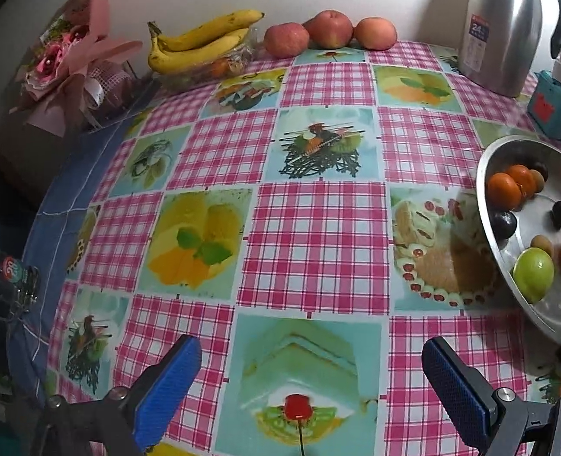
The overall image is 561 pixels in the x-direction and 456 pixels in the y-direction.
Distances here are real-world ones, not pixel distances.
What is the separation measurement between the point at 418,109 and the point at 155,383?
1.176 ft

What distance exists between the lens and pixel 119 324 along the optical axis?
0.23m

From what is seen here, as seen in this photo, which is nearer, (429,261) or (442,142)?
(429,261)

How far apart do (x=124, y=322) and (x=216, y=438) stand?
14.8 cm

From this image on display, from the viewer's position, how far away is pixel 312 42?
0.40m

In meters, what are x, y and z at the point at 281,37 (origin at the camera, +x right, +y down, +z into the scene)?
(-0.008, -0.323, 0.366)

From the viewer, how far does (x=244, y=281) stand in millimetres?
221

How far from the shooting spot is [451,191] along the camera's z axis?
0.709 ft

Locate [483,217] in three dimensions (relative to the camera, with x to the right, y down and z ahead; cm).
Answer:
(15.8, -1.3, 16.4)

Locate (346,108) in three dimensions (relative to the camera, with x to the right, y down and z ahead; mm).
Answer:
(78, -151, 300)

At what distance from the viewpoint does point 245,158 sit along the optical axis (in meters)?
0.29

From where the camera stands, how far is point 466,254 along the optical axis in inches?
7.31

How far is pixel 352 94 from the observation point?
310 mm

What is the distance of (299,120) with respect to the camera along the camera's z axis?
1.002 feet

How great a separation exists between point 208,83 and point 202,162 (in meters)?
0.21

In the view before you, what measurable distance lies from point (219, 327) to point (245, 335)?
0.03 m

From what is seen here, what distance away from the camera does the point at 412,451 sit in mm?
118

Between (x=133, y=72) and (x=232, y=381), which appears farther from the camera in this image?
(x=133, y=72)

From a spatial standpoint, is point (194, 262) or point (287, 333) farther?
point (194, 262)

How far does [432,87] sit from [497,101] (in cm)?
11.0

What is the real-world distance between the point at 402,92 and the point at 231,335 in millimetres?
350

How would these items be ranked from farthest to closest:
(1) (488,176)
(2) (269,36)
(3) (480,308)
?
1. (2) (269,36)
2. (1) (488,176)
3. (3) (480,308)

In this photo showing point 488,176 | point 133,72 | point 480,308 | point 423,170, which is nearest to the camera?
point 480,308
